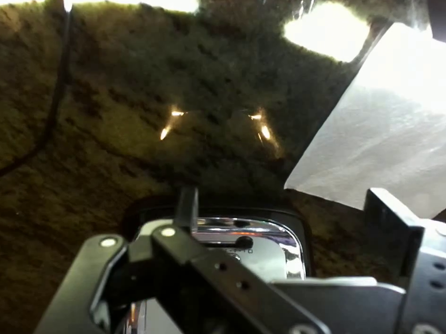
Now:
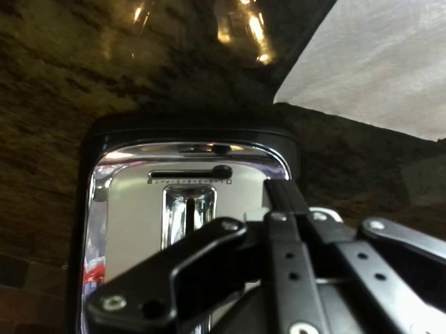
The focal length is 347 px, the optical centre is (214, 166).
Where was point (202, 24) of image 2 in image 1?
[233, 127]
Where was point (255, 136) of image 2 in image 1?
[269, 214]
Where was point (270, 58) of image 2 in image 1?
[280, 153]
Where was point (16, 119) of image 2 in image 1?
[67, 199]
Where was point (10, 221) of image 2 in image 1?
[19, 307]
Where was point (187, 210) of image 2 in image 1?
hidden
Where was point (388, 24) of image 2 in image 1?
[367, 131]
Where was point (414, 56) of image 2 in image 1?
[389, 155]
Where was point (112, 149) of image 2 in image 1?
[151, 223]
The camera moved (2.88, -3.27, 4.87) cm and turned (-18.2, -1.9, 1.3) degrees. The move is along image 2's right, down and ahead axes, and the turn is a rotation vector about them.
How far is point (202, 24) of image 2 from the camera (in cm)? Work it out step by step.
Same point in image 1: (233, 127)
Lens distortion: small
Corrected for the turn = (233, 127) rotated by (18.2, 1.9, -1.3) degrees = (245, 6)
Shift in x = 245 - 202 = 43 px
Pixels from centre = 245 - 214 = 31 px
Depth = (focal length × move right - pixels from centre × move ahead) / shift = (347 × 2.88 - 31 × 4.87) / 43 = (999.36 - 150.97) / 43 = 848.39 / 43 = 19.7 cm
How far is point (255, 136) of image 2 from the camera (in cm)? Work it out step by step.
Same point in image 1: (269, 214)
Lens distortion: small
Corrected for the turn = (269, 214) rotated by (18.2, 1.9, -1.3) degrees = (281, 101)
Shift in y = 101 - 136 = -35 px
Pixels from centre = 101 - 166 = -65 px
Depth = (focal length × move down - pixels from centre × move ahead) / shift = (347 × (-3.27) - (-65) × 4.87) / (-35) = (-1134.69 - (-316.55)) / (-35) = -818.14 / (-35) = 23.4 cm
